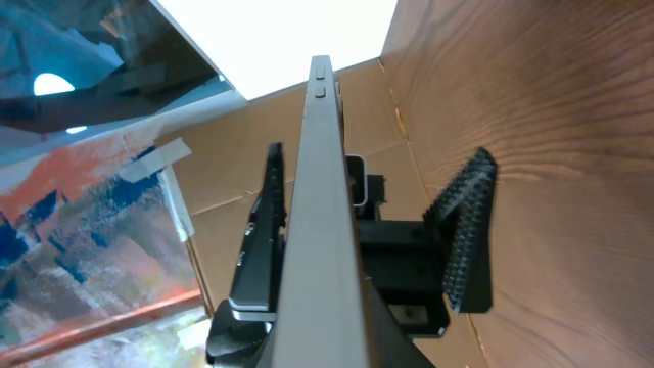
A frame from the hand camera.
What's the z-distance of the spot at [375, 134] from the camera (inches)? Estimated at 32.2 in.
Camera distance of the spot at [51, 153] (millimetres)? It's about 806 mm away.
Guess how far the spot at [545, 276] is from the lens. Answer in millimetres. Approximately 405 mm.
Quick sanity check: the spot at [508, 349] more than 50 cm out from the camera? Yes.
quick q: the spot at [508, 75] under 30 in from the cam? Yes.
